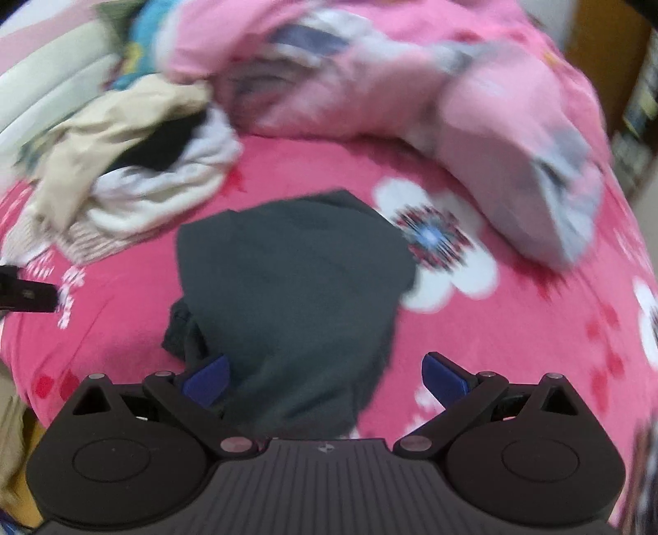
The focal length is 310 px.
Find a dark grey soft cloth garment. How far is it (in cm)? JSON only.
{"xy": [293, 288], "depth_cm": 32.9}
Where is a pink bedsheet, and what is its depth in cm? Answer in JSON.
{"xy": [515, 318], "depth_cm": 37.6}
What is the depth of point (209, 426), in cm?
6.2
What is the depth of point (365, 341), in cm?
27.8
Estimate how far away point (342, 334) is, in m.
0.281
